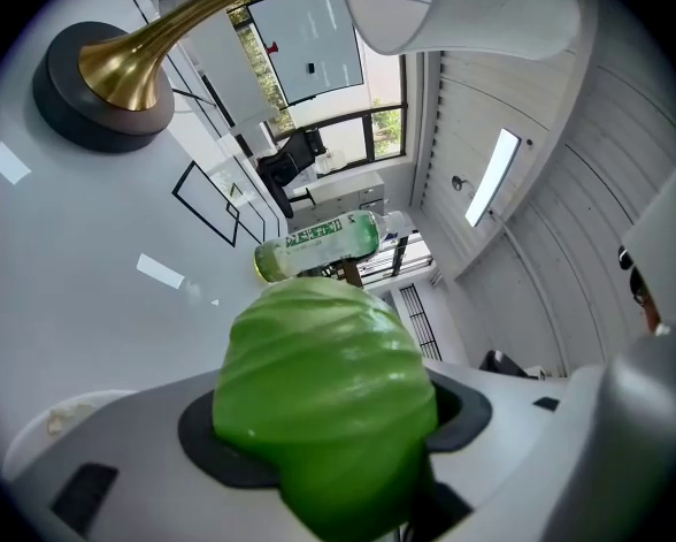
1. How far from the camera would you say the spot at pixel (194, 215) is? I need it in m.
around 0.14 meters
2. How far is the spot at pixel (183, 275) from where the picture was taken? I need it in m.
around 0.12 meters
3. Give me the range from the camera to the spot at pixel (282, 142). I need it in m.
around 2.26 meters
